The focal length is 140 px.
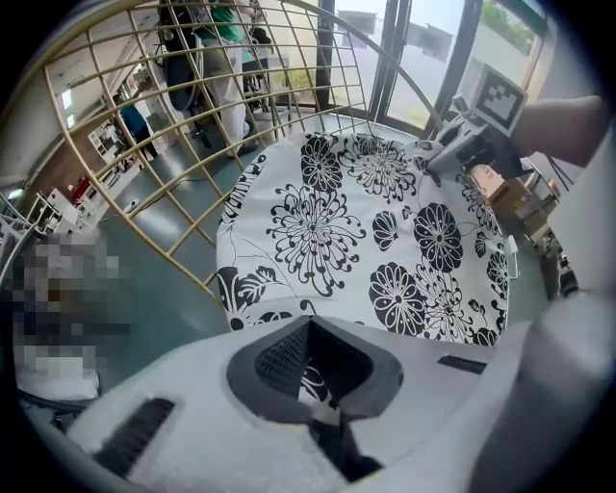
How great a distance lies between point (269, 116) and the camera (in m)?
1.197

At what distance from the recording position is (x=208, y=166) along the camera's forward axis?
104.5 cm

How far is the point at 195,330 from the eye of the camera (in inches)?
18.85

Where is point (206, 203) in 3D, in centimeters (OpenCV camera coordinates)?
(-66.1, -27.3, 82.1)

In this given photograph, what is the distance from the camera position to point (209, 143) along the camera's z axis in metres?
1.322

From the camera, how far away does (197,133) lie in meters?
1.553

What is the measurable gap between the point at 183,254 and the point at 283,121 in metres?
1.719

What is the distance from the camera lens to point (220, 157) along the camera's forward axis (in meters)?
1.100

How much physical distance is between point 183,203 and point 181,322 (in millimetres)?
792

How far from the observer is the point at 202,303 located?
1.738ft

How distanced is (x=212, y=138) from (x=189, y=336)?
2.121 metres

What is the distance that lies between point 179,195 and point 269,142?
0.909 meters

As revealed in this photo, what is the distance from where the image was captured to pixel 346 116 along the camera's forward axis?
5.260ft

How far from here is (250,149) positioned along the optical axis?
108.2 centimetres

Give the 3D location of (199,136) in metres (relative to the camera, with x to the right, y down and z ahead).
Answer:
(-1.588, -1.609, 1.541)

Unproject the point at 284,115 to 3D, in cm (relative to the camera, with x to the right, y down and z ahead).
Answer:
(-23.5, -132.1, 117.2)
